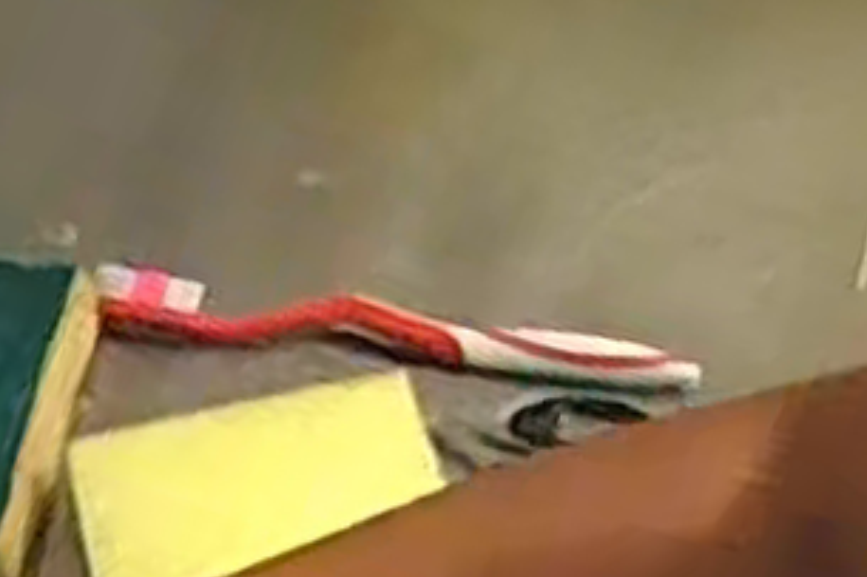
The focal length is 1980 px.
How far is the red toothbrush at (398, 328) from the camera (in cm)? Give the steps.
Edges: (96, 297), (704, 377)
Real span across the line of sight ≈ 18.9 cm
Span in the image = √((704 - 96)² + (377 - 297)²) = 613 px
Distance = focal length · real span / span in the image = 1980 · 18.9 / 613 = 61.0 cm
